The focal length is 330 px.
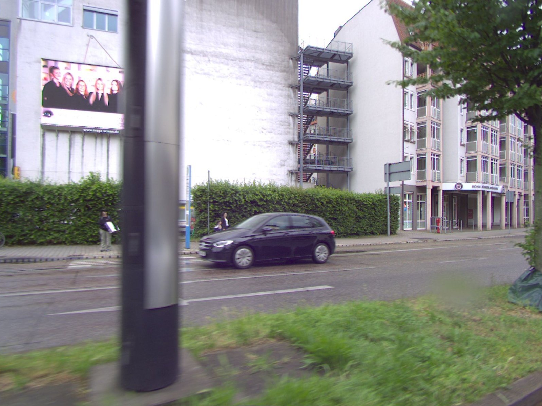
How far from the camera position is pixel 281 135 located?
34.7 meters

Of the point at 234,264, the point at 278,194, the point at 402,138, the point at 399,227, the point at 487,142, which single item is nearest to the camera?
the point at 234,264

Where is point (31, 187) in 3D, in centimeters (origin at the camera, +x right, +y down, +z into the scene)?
(-983, -62, 1319)

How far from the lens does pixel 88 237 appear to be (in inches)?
564

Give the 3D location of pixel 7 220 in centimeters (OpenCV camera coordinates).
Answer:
(-1180, 73, 1432)

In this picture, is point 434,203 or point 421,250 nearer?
point 421,250

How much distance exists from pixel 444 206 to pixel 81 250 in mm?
34825

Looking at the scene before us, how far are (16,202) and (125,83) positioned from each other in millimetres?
14495

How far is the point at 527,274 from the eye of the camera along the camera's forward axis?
17.3 feet

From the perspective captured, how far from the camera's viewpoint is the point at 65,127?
27979 millimetres

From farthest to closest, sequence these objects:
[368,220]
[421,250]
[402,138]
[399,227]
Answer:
[402,138]
[399,227]
[368,220]
[421,250]

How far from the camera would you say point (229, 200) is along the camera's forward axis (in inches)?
675

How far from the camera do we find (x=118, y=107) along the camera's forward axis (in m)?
2.22

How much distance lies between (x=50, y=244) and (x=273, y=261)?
375 inches

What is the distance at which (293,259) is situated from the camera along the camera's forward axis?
1081cm

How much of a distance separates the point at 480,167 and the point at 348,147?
1262 centimetres

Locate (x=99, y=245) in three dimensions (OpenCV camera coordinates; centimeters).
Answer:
(-666, 157, 1260)

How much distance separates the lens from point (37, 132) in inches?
1074

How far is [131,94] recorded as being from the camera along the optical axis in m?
2.22

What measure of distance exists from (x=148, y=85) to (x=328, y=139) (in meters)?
34.6

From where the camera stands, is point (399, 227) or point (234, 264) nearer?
point (234, 264)

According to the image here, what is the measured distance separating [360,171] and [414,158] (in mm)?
5073

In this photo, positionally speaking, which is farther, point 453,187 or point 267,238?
point 453,187
